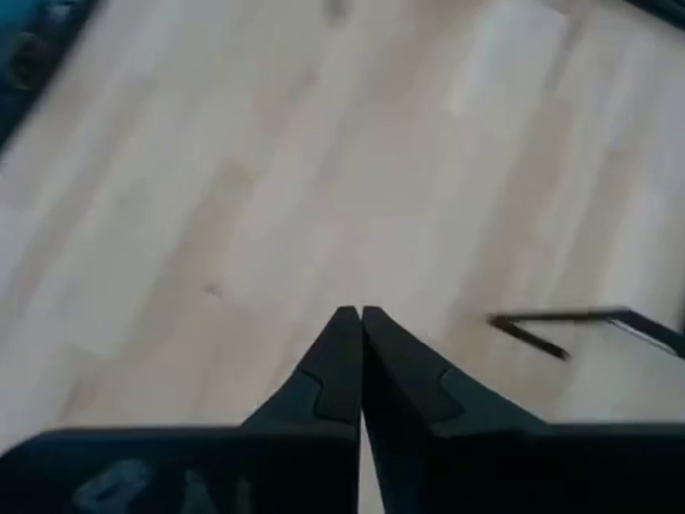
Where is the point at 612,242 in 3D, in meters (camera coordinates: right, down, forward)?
(0.298, -0.017, 0.531)

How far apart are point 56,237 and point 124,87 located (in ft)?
0.550

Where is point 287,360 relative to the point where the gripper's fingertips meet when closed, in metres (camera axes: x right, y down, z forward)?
(-0.057, 0.082, 0.338)

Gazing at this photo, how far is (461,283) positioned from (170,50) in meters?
0.392

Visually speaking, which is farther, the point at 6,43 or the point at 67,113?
the point at 67,113

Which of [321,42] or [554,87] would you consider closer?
[321,42]

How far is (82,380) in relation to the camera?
1.349 feet

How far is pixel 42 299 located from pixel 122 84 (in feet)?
0.750

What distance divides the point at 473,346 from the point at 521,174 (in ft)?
0.648

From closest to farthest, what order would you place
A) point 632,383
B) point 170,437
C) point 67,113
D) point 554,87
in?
1. point 170,437
2. point 632,383
3. point 67,113
4. point 554,87

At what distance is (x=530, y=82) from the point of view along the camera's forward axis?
21.56 inches

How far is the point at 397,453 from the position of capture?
0.076 metres

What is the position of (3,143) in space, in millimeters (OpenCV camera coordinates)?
(-333, -112, 433)

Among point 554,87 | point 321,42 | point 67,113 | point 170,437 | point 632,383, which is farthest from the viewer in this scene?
point 554,87

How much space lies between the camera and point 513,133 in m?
0.533

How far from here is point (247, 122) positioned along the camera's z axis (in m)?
0.480

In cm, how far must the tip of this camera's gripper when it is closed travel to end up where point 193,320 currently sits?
36.2

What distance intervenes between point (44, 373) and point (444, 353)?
38.1 cm

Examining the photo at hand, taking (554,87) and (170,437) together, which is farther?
(554,87)

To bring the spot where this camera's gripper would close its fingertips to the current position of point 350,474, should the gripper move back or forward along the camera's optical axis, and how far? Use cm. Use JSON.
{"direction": "back", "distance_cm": 7.4}

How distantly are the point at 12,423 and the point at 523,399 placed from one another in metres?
0.487

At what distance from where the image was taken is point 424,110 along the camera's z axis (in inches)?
20.40

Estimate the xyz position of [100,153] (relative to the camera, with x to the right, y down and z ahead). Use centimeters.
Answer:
(-24.2, -10.3, 44.8)

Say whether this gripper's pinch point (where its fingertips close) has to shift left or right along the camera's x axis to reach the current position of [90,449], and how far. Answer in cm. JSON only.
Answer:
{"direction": "left", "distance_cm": 2.2}

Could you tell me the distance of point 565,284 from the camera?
1.682ft

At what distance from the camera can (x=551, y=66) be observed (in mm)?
557

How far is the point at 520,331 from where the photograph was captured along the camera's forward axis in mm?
494
